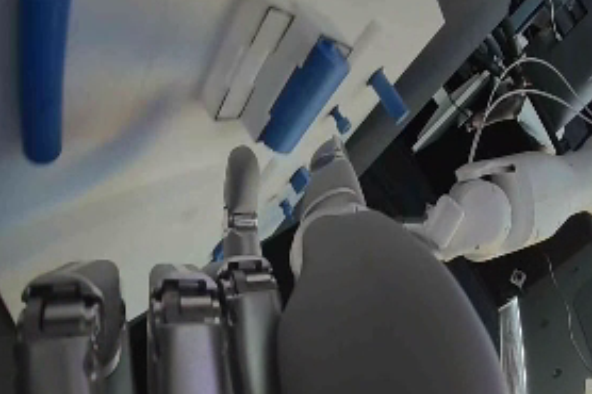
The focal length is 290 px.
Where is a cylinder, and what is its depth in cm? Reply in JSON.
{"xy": [305, 94], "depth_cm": 14.3}
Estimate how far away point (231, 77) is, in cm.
11.9
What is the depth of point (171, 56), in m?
0.099
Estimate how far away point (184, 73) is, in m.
0.111
